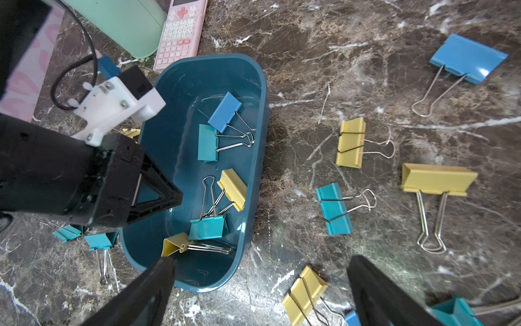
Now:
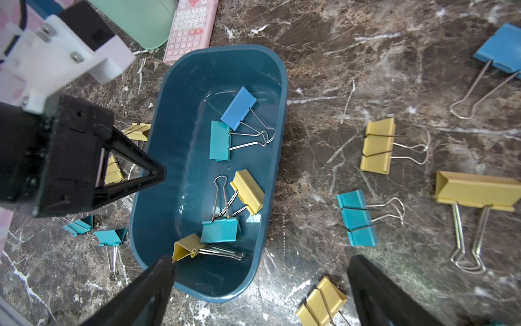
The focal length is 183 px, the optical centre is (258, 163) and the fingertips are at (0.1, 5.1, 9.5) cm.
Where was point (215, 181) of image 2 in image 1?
[203, 181]
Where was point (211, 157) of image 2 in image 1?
[199, 159]
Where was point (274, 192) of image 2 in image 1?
[259, 189]
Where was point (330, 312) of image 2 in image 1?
[311, 297]
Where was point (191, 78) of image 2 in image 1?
[180, 85]
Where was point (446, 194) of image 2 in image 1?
[410, 183]
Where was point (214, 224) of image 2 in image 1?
[202, 222]
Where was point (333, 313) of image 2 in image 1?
[314, 298]
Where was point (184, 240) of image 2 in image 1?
[173, 237]
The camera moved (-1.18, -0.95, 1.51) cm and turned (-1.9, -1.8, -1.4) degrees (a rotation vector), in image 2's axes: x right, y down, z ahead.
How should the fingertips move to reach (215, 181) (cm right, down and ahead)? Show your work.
In image 1: (203, 181)
Lens distortion: small
With the camera's turn undone = (203, 181) rotated by (1.9, 1.8, 1.4) degrees = (209, 173)
Shift in y = 173 − 181 = -8 px, too small to triangulate
Estimated depth ≈ 25.7 cm
Right of the camera ≈ -6.0 cm
Down from the camera ≈ 2.3 cm
Offset = (right, down, depth) − fingertips = (-6.0, 2.3, 25.7) − (0.1, 5.1, 9.5) = (-6.1, -2.8, 16.2) cm
Between the fingers? no
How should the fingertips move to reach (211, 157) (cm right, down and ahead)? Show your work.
In image 1: (199, 159)
Lens distortion: small
With the camera's turn undone = (199, 159) rotated by (1.9, 1.8, 1.4) degrees = (205, 152)
Shift in x = 205 − 211 = -6 px, too small to triangulate
Estimated depth ≈ 24.6 cm
Right of the camera = (x − centre x) × depth ÷ focal length = (211 − 258) × 24.6 ÷ 183 = -6.3 cm
Down from the camera = (y − centre y) × depth ÷ focal length = (157 − 163) × 24.6 ÷ 183 = -0.8 cm
Offset = (right, down, depth) − fingertips = (-6.3, -0.8, 24.6) − (0.1, 5.1, 9.5) = (-6.4, -5.9, 15.1) cm
Between the fingers? no
